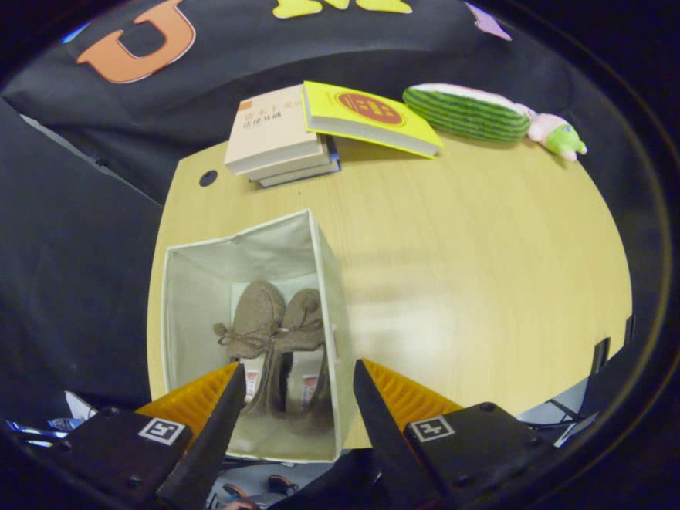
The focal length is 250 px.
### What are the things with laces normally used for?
Wearing on the feet

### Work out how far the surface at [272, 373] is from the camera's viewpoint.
~30.8 cm

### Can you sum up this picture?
A gripper hovers over a light wooden table that holds an open fabric box with a pair of shoes in it, some books and a plush toy.

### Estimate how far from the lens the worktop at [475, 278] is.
~35.3 cm

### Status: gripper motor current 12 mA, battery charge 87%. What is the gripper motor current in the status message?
12 mA

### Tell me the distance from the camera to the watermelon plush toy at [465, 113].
~37.7 cm

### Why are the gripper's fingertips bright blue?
The gripper's fingertips aren't blue; they are orange-yellow.

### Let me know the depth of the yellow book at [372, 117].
~38.7 cm

